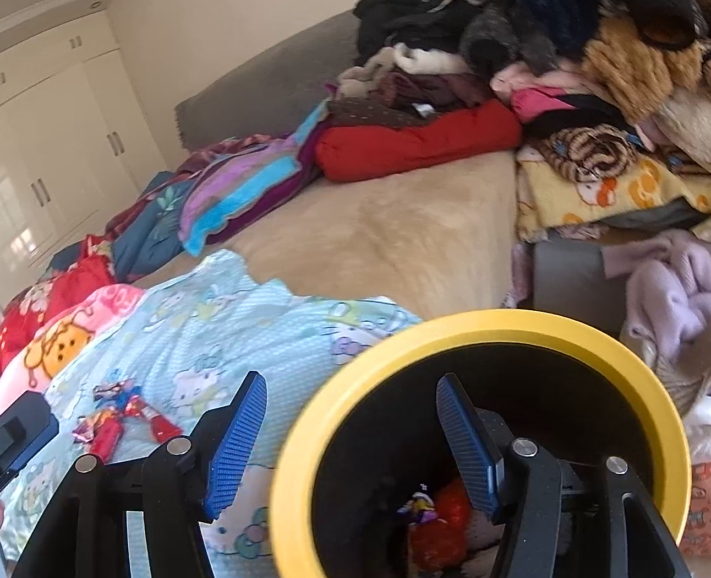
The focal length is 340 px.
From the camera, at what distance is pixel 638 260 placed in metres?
0.475

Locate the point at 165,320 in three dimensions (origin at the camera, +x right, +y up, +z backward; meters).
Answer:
(-0.321, -0.052, -0.505)

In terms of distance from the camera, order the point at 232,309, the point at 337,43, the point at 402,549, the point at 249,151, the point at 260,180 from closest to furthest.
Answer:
the point at 402,549
the point at 232,309
the point at 260,180
the point at 249,151
the point at 337,43

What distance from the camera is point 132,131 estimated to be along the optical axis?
2.303 meters

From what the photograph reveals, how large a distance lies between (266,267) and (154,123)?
286.6cm

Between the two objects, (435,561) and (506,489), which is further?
(435,561)

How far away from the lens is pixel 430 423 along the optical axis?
29.5 cm

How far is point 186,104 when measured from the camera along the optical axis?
1897 mm

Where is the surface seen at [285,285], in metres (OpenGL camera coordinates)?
(-0.100, 0.005, -0.481)

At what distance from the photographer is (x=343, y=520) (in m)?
0.228

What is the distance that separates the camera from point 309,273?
1.591 feet

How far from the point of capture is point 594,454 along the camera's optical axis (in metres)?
0.196

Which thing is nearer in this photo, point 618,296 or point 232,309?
point 232,309

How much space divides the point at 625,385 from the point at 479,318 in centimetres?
13.3

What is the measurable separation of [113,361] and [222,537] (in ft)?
1.342

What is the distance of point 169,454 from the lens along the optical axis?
0.225 feet

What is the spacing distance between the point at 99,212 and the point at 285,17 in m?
2.115

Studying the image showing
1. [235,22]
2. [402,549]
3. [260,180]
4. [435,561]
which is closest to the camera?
[435,561]

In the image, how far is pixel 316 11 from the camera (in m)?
1.295

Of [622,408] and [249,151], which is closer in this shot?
[622,408]

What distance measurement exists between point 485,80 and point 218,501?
2.890 feet

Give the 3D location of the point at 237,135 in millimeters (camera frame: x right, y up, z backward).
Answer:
(-680, 889, -1731)

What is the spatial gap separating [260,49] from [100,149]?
1.696 meters
